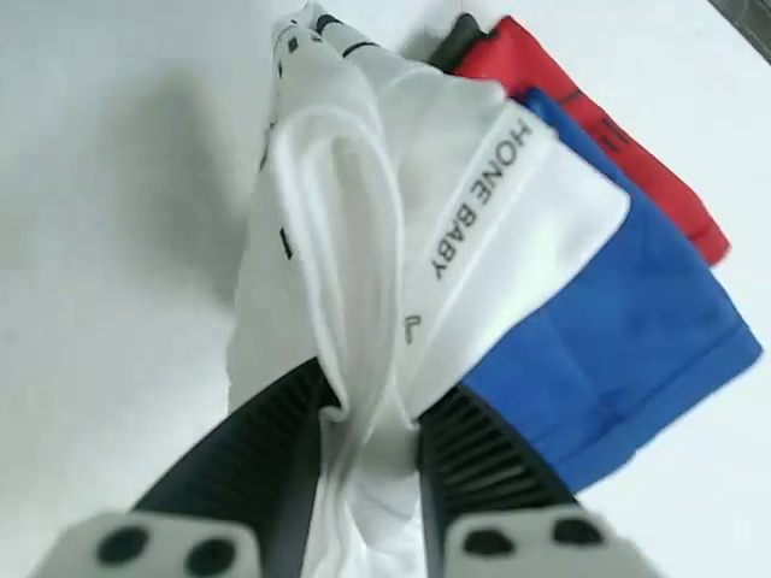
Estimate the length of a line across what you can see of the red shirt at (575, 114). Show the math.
Actual size ~ 15.6 cm
Endpoints: (477, 41), (712, 217)
Size in pixels = sqrt((712 - 477)**2 + (217 - 41)**2) = 294 px
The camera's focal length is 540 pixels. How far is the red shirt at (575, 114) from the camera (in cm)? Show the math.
Distance from the camera = focal length * actual size / size in pixels = 540 * 15.6 / 294 = 28.7 cm
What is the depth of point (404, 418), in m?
0.113
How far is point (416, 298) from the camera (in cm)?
11.9
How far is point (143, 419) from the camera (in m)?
0.261
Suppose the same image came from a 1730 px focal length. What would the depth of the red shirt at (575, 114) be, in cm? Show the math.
Distance from the camera = focal length * actual size / size in pixels = 1730 * 15.6 / 294 = 91.8 cm
